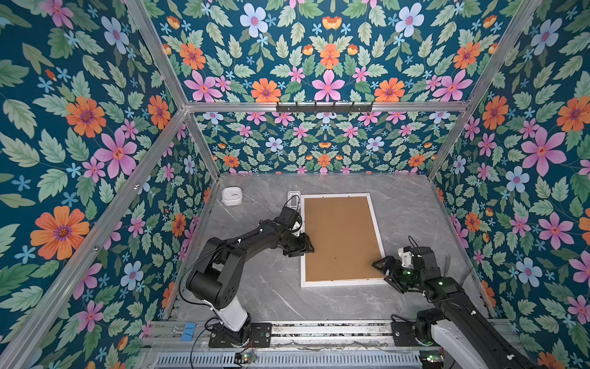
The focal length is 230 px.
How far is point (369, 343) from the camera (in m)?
0.73
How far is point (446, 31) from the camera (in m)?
0.75
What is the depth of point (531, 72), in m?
0.70
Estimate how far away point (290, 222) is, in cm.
77.3
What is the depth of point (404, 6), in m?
0.70
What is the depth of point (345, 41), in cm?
76.5
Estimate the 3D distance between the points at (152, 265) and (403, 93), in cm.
115.2
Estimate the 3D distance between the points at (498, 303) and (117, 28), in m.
1.53
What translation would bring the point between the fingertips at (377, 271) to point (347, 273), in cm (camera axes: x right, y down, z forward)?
-10.8, 1.6, 2.2
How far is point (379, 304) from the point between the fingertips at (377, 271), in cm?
11.7
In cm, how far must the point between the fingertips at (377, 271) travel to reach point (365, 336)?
21.9
